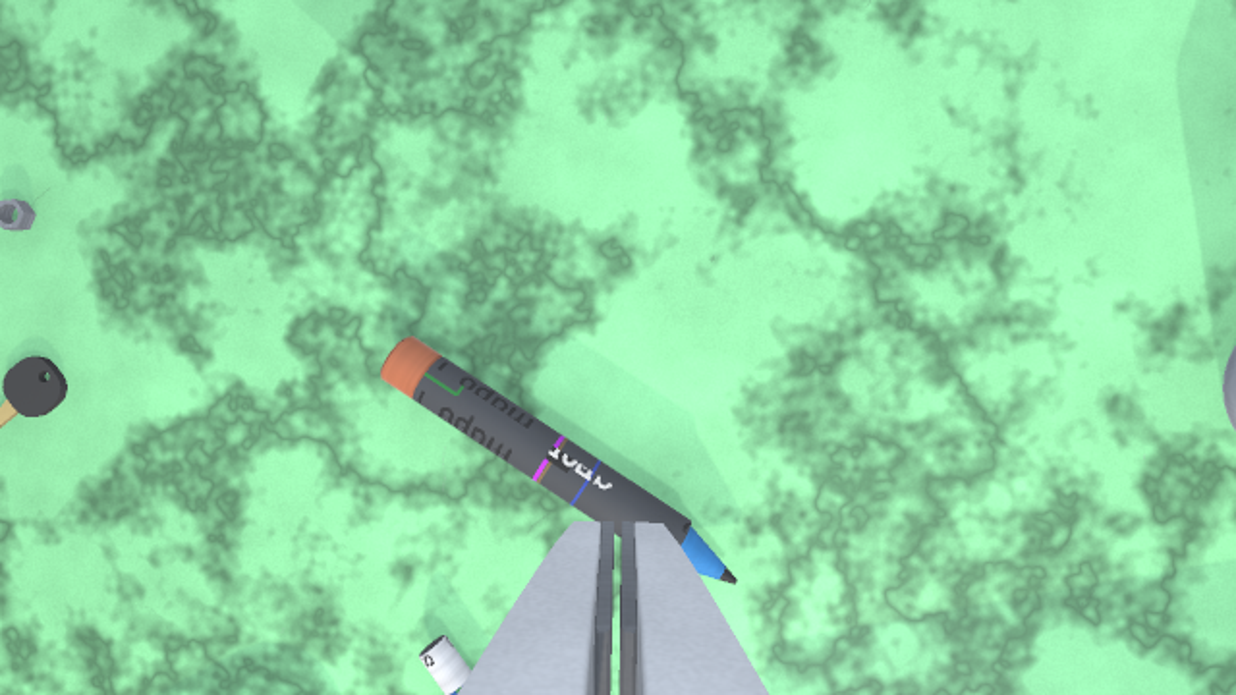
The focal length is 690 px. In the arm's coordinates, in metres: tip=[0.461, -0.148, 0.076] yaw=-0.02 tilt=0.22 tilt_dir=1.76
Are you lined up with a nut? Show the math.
Nut: pixel (24, 215)
Going straight down, the gripper lands at: (636, 441)
Gap right in the picture ≈ -0.209 m
Gap up in the picture ≈ 0.072 m
Picture right, in the arm's axes = (cos(yaw), sin(yaw)) = (cos(-0.02), sin(-0.02)) = (1.000, -0.020)
Picture up, in the arm's axes = (-sin(yaw), cos(yaw)) = (0.020, 1.000)
Move = gap right * picture right + gap up * picture up = -0.209 * (1.000, -0.020) + 0.072 * (0.020, 1.000) = (-0.208, 0.076) m
Goal = tip + move = (0.461, -0.148) + (-0.208, 0.076) = (0.253, -0.072) m
Length of the move = sqrt((-0.208)^2 + 0.076^2) = 0.221 m
Lined up (within 0.02 m)? 0.221 >= 0.02, so no
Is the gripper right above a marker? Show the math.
Marker: pixel (537, 448)
Going straight down, the gripper lands at: (636, 441)
Gap right in the picture ≈ -0.030 m
Gap up in the picture ≈ -0.001 m
Picture right, in the arm's axes = (cos(yaw), sin(yaw)) = (cos(-0.02), sin(-0.02)) = (1.000, -0.020)
Picture up, in the arm's axes = (-sin(yaw), cos(yaw)) = (0.020, 1.000)
Move = gap right * picture right + gap up * picture up = -0.030 * (1.000, -0.020) + (-0.001) * (0.020, 1.000) = (-0.030, 0.000) m
Goal = tip + move = (0.461, -0.148) + (-0.030, 0.000) = (0.431, -0.148) m
Length of the move = sqrt((-0.030)^2 + 0.000^2) = 0.030 m
Lined up (within 0.02 m)? 0.030 >= 0.02, so no
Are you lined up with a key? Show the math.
Key: pixel (31, 389)
Going straight down, the gripper lands at: (636, 441)
Gap right in the picture ≈ -0.208 m
Gap up in the picture ≈ 0.013 m
Picture right, in the arm's axes = (cos(yaw), sin(yaw)) = (cos(-0.02), sin(-0.02)) = (1.000, -0.020)
Picture up, in the arm's axes = (-sin(yaw), cos(yaw)) = (0.020, 1.000)
Move = gap right * picture right + gap up * picture up = -0.208 * (1.000, -0.020) + 0.013 * (0.020, 1.000) = (-0.208, 0.017) m
Goal = tip + move = (0.461, -0.148) + (-0.208, 0.017) = (0.253, -0.131) m
Length of the move = sqrt((-0.208)^2 + 0.017^2) = 0.209 m
Lined up (within 0.02 m)? 0.209 >= 0.02, so no
